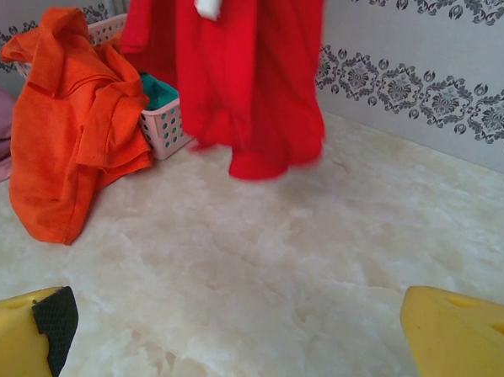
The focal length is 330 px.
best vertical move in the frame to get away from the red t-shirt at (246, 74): down
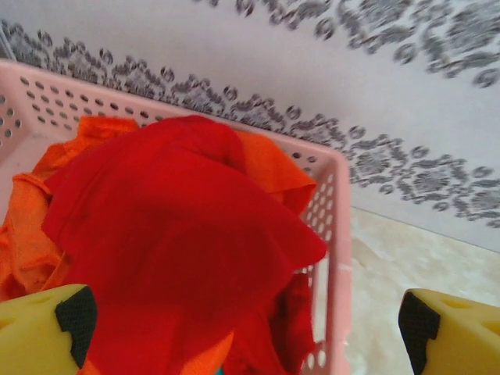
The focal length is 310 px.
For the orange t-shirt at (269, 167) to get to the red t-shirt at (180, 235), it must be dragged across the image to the left.
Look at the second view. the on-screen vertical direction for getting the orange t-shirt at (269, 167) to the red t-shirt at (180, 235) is down
